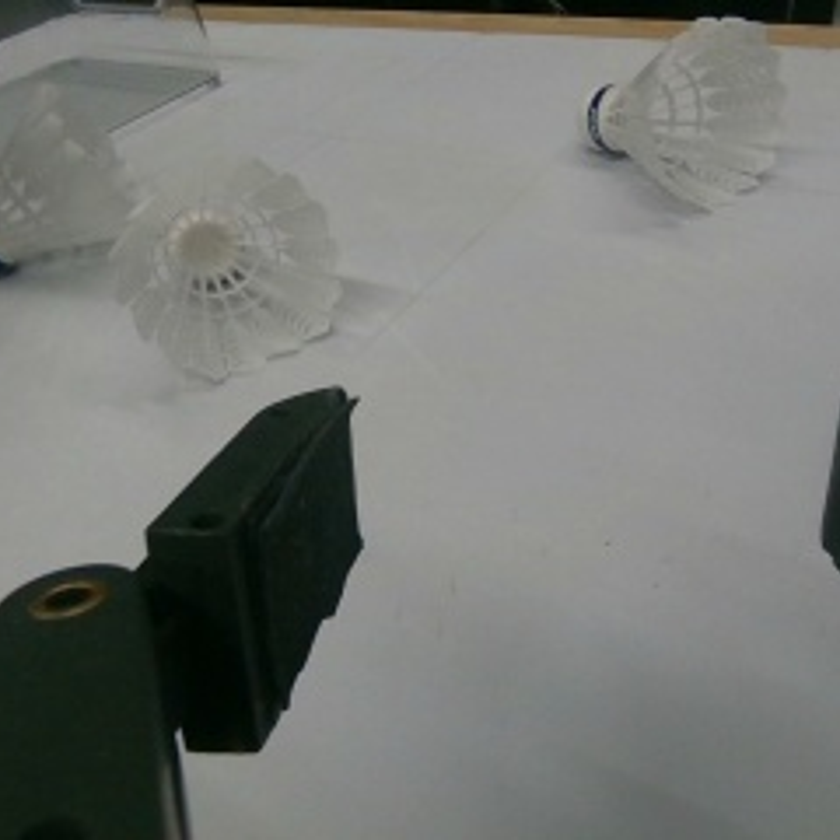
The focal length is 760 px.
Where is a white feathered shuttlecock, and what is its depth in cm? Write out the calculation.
Pixel: (687, 117)
Endpoints: (637, 162), (775, 71)
Size in the image = √((775 − 637)² + (162 − 71)²) = 165 px
Real size ≈ 5.8 cm
Depth = focal length × real size / size in the image = 760 × 5.8 / 165 = 26.7 cm
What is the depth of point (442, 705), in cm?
14.7
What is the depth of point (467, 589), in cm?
16.7
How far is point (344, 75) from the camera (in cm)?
42.4
